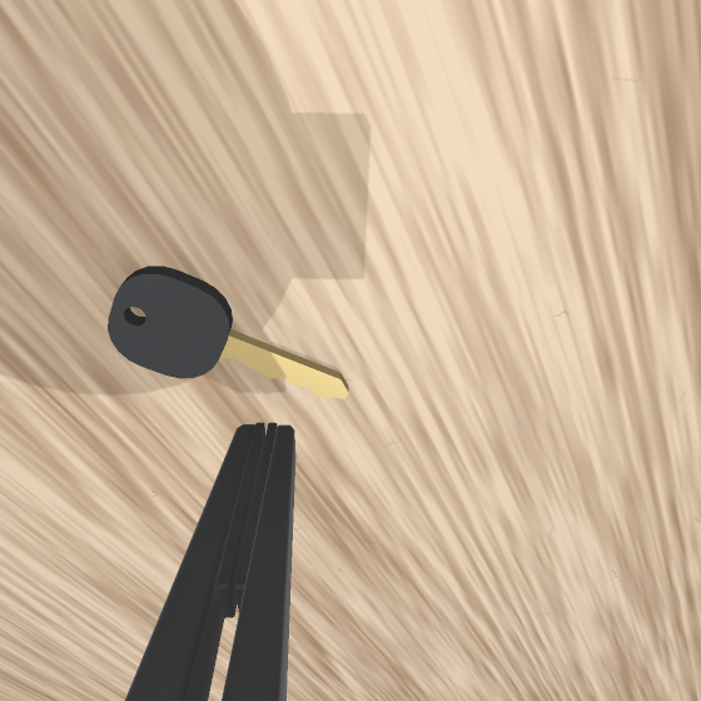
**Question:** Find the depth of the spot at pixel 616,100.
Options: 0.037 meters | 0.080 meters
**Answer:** 0.080 meters

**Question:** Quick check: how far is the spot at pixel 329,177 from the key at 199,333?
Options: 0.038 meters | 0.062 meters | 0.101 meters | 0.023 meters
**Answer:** 0.038 meters

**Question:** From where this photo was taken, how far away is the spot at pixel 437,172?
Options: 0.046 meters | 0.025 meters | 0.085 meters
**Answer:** 0.085 meters

